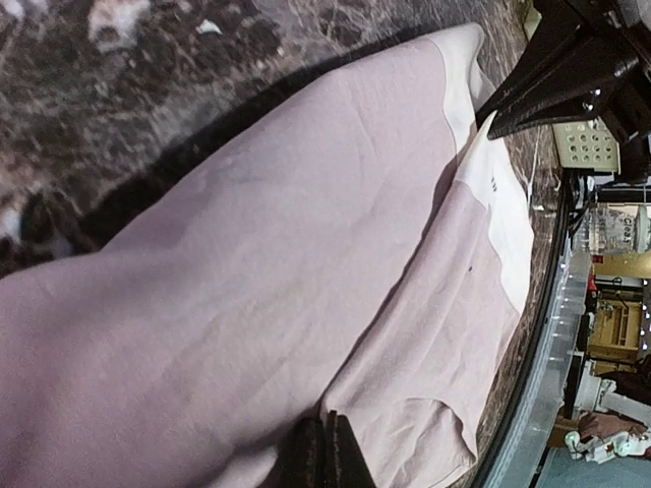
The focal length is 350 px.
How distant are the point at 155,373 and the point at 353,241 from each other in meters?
0.064

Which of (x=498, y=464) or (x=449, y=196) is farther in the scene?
(x=498, y=464)

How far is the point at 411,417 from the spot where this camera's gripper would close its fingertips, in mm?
61

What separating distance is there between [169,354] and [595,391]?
3.793 feet

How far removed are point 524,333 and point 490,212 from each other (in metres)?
0.148

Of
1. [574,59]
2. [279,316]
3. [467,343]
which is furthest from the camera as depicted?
[467,343]

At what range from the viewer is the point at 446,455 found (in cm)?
15.8

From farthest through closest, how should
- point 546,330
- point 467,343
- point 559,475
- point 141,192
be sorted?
point 559,475 → point 546,330 → point 467,343 → point 141,192

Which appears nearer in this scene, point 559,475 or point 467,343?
point 467,343

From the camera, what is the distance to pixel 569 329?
0.501m

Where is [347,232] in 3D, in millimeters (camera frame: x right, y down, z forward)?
(9, -4, 99)

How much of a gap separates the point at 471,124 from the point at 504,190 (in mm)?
68

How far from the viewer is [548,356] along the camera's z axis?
1.148ft

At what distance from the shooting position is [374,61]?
10.0 centimetres

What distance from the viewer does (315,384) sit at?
0.096 m

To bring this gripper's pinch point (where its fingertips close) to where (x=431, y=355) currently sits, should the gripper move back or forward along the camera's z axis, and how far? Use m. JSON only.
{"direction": "forward", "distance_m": 0.050}

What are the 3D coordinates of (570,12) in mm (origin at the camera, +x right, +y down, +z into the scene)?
(120, -110, 109)

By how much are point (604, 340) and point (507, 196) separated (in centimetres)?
619.8

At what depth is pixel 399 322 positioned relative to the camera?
0.385 ft

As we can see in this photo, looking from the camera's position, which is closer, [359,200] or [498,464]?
[359,200]

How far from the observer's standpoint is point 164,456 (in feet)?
0.207

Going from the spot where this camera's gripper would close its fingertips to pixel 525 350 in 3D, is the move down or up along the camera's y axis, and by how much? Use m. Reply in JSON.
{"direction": "down", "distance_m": 0.042}

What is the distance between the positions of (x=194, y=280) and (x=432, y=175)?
99 mm

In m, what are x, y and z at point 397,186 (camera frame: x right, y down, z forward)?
(0.027, -0.020, 0.114)

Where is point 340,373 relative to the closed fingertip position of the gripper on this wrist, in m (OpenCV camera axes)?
(0.005, -0.014, 0.012)

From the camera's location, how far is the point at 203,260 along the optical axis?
67 mm

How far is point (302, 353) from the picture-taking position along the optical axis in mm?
92
